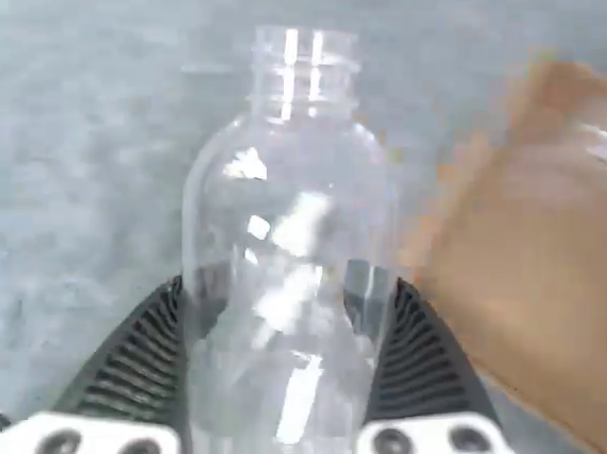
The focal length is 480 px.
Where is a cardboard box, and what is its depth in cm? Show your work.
Location: (557, 261)
Edge pixels: (522, 78), (522, 404)
Size in pixels = 404 - 78 = 326 px
Physical size ≈ 18.8 cm
Distance from the camera = focal length * physical size / size in pixels = 480 * 18.8 / 326 = 27.7 cm
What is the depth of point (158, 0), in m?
0.306
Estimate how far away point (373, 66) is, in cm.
29.6
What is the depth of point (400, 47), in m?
0.297
